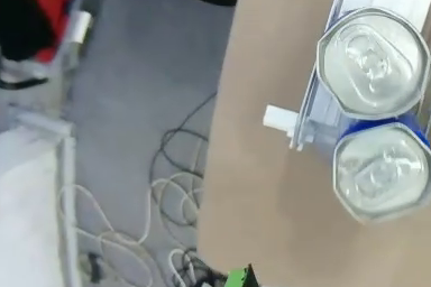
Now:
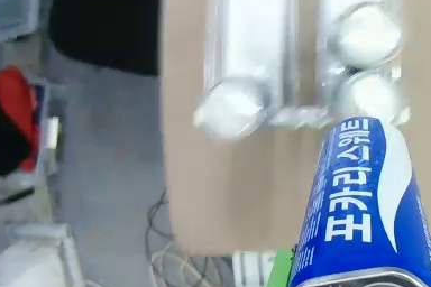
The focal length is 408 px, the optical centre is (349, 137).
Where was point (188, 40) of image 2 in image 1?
[278, 6]
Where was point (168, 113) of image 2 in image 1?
[224, 97]
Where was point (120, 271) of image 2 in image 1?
[116, 187]
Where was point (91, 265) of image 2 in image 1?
[88, 171]
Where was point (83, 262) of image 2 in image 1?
[80, 167]
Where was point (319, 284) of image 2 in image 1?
moved
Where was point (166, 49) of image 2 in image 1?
[244, 9]
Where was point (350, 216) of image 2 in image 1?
out of view
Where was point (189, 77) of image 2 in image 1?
[266, 58]
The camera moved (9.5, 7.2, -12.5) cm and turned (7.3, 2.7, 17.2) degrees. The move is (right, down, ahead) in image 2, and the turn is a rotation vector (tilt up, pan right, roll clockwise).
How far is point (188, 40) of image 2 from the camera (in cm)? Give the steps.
Same point in image 1: (278, 6)
Lens distortion: too large to triangulate
Depth ≈ 44.8 cm
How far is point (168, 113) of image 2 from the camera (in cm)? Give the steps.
Same point in image 1: (224, 97)
Lens distortion: too large to triangulate
Depth ≈ 45.9 cm
